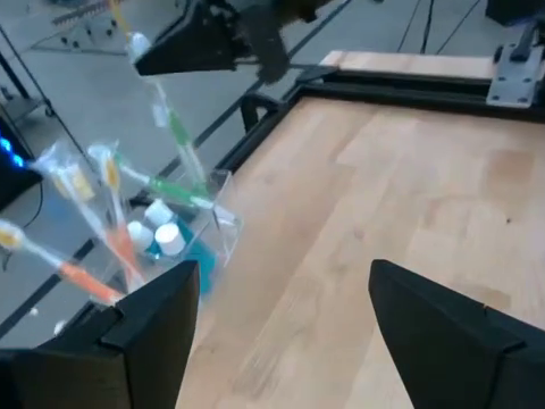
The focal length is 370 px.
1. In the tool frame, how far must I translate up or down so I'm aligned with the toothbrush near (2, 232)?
Down by 5.4 centimeters
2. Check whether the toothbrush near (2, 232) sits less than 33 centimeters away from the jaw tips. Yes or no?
Yes
